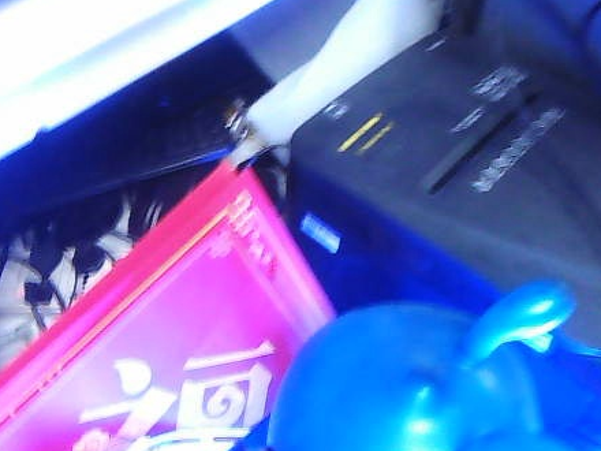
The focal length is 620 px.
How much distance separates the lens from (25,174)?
749 mm

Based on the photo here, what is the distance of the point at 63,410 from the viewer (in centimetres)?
49.1

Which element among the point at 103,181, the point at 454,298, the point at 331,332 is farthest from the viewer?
the point at 103,181

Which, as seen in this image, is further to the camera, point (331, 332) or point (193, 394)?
point (193, 394)

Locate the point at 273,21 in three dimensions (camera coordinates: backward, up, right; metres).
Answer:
(-0.780, 0.259, -0.034)

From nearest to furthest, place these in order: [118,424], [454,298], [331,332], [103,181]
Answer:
[331,332] < [118,424] < [454,298] < [103,181]

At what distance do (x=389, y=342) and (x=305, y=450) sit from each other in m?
0.084

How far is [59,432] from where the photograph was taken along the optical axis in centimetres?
49.4

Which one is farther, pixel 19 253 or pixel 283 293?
pixel 19 253

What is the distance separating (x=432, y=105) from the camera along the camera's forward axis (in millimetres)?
702

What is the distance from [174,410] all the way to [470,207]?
13.30 inches

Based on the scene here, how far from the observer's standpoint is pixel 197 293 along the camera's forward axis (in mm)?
545

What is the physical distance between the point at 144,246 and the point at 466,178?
326 millimetres

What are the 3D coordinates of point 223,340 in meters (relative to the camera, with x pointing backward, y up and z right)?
(-0.580, -0.107, -0.071)

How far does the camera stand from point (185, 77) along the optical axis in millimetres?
851

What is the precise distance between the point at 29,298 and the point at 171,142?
0.242 m

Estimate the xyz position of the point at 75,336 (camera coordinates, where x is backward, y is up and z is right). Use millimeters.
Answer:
(-485, -85, -172)

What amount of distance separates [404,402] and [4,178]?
1.972 feet

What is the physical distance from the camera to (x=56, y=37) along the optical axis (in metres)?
0.401

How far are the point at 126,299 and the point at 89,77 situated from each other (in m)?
0.176

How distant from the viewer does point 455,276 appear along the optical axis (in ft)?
1.910

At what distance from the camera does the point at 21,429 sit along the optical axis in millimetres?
470

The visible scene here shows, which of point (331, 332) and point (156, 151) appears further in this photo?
point (156, 151)
